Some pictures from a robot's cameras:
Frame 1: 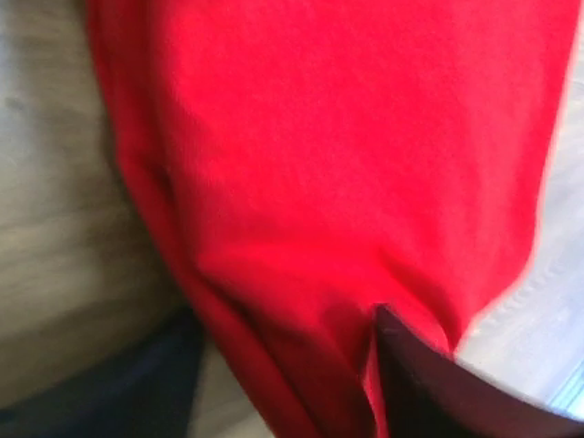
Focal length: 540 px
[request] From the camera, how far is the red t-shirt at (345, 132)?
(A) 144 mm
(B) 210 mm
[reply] A
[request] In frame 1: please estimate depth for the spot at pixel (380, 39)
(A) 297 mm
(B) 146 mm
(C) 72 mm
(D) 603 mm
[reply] B
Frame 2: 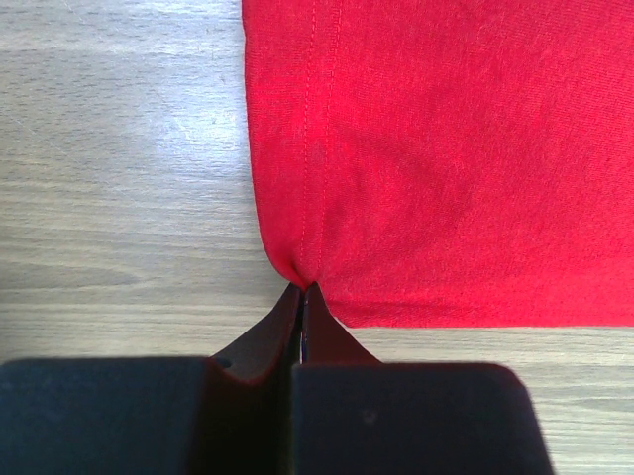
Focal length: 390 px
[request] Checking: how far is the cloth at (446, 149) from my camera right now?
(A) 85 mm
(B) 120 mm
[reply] B
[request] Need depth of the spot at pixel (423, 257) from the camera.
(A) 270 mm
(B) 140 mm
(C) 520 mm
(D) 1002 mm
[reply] B
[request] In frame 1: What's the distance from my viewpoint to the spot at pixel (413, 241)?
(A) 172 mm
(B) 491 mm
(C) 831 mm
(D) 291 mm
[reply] A
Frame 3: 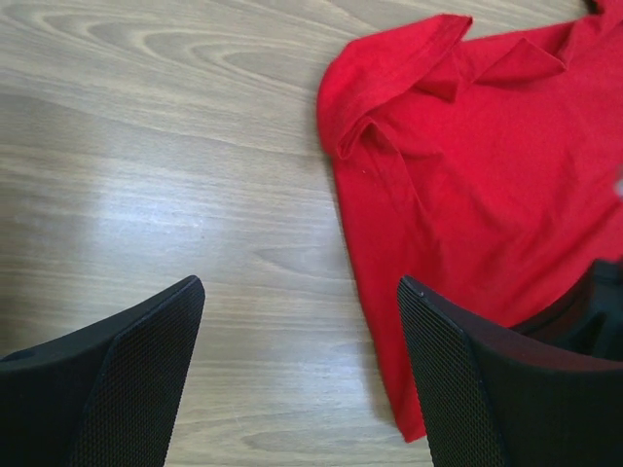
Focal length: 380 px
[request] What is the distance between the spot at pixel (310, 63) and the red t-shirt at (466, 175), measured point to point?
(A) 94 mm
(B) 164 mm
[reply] B
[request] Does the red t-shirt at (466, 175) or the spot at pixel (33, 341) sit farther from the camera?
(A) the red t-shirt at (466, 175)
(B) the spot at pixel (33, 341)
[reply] A
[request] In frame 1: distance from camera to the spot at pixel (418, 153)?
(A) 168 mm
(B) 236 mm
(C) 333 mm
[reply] A
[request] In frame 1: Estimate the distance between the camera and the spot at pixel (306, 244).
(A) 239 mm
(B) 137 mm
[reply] B
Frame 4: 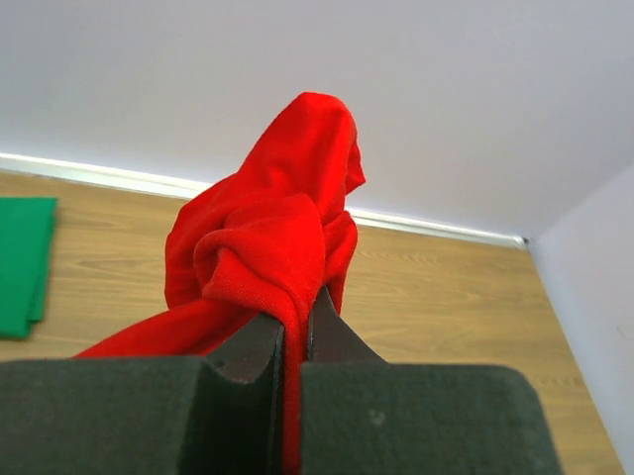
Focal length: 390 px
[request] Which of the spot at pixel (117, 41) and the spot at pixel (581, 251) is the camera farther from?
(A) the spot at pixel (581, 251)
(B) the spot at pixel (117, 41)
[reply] A
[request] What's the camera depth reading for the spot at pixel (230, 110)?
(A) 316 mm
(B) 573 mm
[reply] B
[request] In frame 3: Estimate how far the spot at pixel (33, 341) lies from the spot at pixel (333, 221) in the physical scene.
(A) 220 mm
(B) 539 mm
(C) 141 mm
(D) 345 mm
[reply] A
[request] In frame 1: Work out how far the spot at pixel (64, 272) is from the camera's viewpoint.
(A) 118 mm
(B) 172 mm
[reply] A
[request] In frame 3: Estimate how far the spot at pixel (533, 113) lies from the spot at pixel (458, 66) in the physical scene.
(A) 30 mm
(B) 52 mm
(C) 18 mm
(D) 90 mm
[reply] D
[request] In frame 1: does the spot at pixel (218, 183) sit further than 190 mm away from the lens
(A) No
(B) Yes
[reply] A
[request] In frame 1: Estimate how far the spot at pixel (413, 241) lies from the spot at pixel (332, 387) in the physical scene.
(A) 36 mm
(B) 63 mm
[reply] B
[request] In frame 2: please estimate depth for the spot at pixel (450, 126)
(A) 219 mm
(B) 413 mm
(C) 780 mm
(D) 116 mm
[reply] D
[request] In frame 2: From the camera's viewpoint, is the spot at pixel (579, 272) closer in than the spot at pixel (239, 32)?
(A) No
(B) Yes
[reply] A
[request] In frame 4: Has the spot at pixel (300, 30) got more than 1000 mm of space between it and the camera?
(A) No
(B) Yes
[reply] A
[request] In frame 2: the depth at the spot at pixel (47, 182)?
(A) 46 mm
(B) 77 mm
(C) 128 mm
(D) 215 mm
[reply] C
